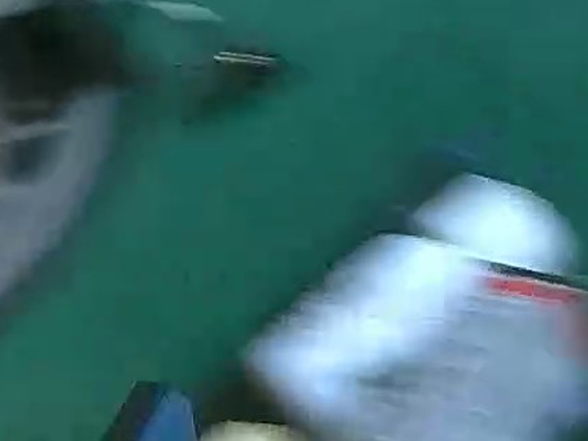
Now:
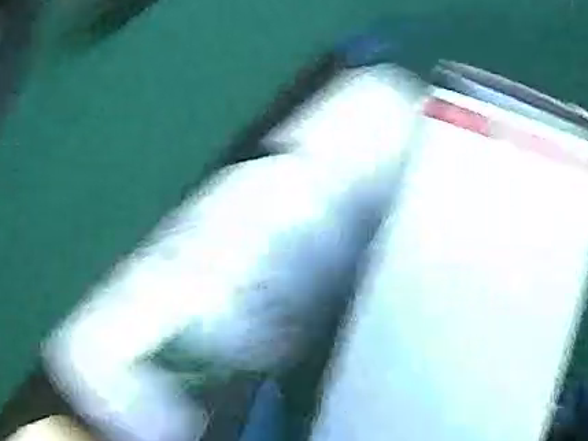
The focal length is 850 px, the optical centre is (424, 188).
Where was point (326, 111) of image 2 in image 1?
[455, 202]
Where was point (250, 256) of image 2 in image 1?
[429, 306]
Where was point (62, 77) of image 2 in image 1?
[181, 145]
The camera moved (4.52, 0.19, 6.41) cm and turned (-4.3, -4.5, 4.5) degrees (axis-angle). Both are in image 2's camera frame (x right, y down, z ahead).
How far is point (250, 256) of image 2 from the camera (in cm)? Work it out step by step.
Same point in image 1: (429, 306)
Lens distortion: small
With the camera's turn undone = (429, 306) rotated by (4.3, 4.5, -4.5) degrees = (502, 239)
Disparity in x = 502 − 250 = 252 px
Pixels from centre = 502 − 424 = 78 px
Depth = (focal length × move right − pixels from centre × move ahead) ÷ disparity = (850 × 4.52 − 78 × 6.41) ÷ 252 = (3842 − 499.98) ÷ 252 = 3342.02 ÷ 252 = 13.3 cm
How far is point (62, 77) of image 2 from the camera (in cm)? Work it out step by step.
Same point in image 1: (181, 145)
Lens distortion: too large to triangulate
Depth by eye ≈ 24.7 cm
